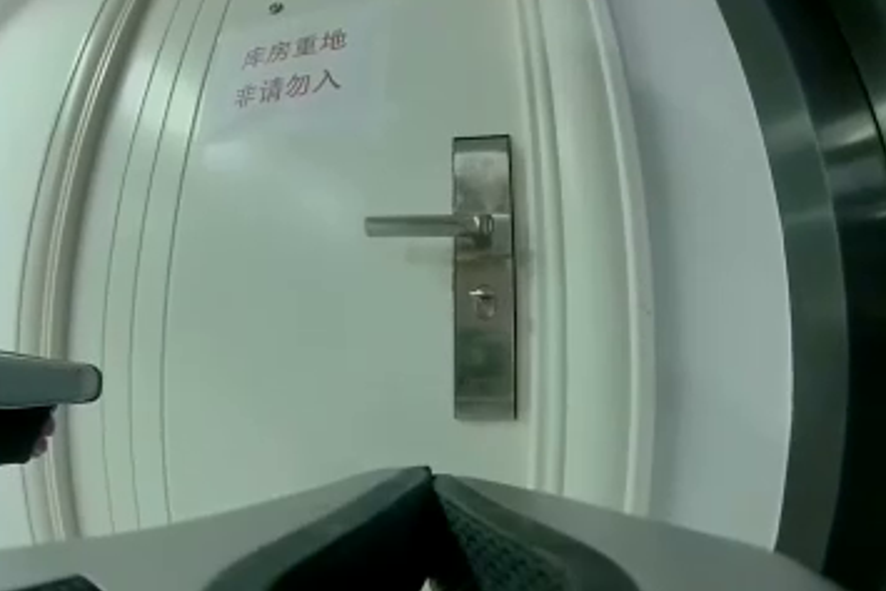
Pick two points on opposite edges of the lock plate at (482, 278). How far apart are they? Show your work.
Actual size ≈ 34.4 cm
Opposite edges: (483, 135), (486, 420)
Size in pixels = √((486 − 483)² + (420 − 135)²) = 285 px
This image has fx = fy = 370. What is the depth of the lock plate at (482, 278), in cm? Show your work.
Depth = focal length × actual size / size in pixels = 370 × 34.4 / 285 = 44.7 cm
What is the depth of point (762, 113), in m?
0.371
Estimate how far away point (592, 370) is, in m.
0.360
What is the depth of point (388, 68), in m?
0.493
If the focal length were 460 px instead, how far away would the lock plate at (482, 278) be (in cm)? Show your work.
Depth = focal length × actual size / size in pixels = 460 × 34.4 / 285 = 55.5 cm
